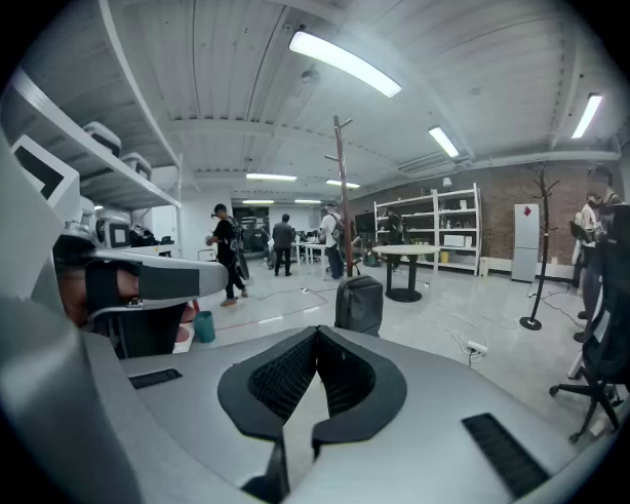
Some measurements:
Question: depth of the point at <197, 199>
A rough figure will do. Say it as you would aloud.
Answer: Three hundred ninety-four centimetres.

Question: Is the backpack at pixel <358, 304> more than 30 centimetres from where the picture was taken?
Answer: Yes.

Question: distance the backpack at pixel <358, 304> and the point at <226, 236>
A rough figure will do. Say it as you would aloud.
Answer: One hundred eighty-eight centimetres.

Question: Tell me if the point at <300, 179> is farther away than the point at <226, 236>.
Answer: Yes.

Question: Estimate the distance from the camera to the point at <388, 204>. A rough figure will do. Say it as you would aloud.
Answer: Four hundred twenty-seven centimetres.

Question: what is distance of the point at <303, 303> to the camera
A rough figure will do. Say it as you would aloud.
Answer: Two hundred eighteen centimetres.

